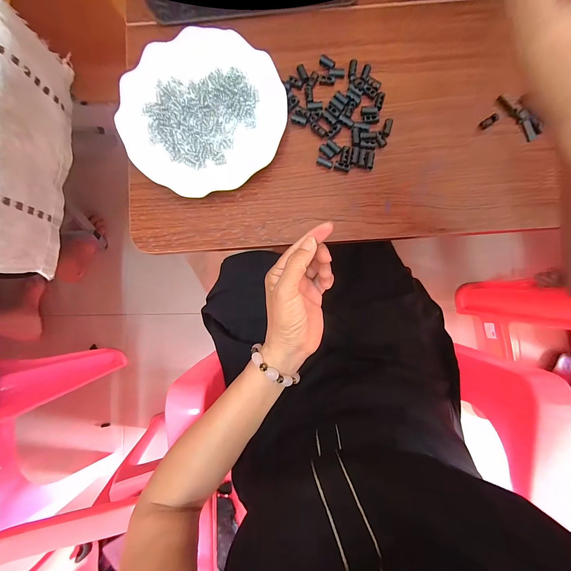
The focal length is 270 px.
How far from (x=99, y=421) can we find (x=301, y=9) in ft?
3.72

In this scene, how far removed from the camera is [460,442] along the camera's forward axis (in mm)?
371

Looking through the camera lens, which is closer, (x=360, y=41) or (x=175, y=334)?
(x=360, y=41)

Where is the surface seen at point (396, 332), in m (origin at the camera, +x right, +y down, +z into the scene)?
(0.167, 0.070, 0.409)

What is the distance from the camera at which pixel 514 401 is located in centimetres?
35.9

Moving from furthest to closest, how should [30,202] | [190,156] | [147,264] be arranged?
[147,264], [30,202], [190,156]

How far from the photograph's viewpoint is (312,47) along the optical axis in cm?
34.0

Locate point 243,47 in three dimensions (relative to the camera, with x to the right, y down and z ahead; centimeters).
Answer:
(-4.8, -26.9, 30.7)

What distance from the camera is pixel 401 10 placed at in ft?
1.07

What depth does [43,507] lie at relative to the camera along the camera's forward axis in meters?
0.58

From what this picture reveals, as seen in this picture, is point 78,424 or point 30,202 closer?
point 30,202

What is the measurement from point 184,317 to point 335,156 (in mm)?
689

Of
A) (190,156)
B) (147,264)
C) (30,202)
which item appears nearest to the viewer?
(190,156)

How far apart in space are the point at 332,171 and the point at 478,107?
0.602 feet

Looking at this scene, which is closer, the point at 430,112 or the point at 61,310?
the point at 430,112

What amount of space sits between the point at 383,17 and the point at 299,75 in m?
0.13

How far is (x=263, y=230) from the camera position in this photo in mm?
320

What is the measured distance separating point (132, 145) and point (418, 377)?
1.545 ft

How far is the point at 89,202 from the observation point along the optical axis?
80.3cm

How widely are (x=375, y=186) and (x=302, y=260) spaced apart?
147mm

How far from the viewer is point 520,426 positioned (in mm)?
350

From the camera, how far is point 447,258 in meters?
0.79

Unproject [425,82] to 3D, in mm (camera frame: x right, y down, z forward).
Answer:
(168, -245, 327)
